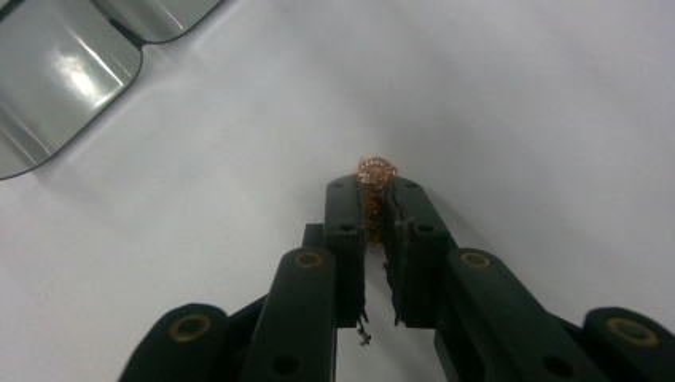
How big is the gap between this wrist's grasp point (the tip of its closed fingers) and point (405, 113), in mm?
34

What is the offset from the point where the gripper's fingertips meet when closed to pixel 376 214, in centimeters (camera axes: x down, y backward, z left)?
(0.0, 2.0, -0.2)

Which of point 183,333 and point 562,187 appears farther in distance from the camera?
point 562,187

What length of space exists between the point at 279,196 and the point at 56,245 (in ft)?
0.24

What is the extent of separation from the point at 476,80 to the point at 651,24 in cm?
6.1

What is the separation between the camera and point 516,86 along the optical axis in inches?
4.44

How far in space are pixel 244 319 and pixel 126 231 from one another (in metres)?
0.07

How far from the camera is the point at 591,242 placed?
112 millimetres

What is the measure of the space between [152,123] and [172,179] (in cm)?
1.9

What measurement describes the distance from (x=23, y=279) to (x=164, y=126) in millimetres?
67

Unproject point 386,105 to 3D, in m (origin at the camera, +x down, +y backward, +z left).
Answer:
(-0.028, -0.112, -0.016)

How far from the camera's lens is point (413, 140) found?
112 millimetres

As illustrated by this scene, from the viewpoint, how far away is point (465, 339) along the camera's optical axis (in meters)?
0.07

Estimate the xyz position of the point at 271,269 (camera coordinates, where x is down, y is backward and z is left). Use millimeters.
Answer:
(25, -111, 21)

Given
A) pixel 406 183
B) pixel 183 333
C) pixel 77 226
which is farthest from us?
pixel 77 226

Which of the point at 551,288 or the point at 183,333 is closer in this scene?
the point at 183,333

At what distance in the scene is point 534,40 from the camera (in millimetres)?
113

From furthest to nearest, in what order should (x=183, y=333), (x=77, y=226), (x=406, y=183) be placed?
1. (x=77, y=226)
2. (x=406, y=183)
3. (x=183, y=333)

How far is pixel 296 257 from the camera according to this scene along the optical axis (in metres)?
0.07

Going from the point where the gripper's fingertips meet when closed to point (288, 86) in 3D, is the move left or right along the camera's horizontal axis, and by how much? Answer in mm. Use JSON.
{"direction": "left", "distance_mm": 24}

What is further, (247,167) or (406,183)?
(247,167)

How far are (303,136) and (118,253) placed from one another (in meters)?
0.07

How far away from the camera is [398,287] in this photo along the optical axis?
3.10 inches

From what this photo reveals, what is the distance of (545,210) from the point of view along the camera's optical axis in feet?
0.37

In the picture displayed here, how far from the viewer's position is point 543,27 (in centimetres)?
11.3

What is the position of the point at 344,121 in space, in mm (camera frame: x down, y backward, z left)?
(-22, -112, -3)

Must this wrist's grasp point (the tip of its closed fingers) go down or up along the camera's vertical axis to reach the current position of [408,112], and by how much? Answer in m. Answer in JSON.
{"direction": "up", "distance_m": 0.032}
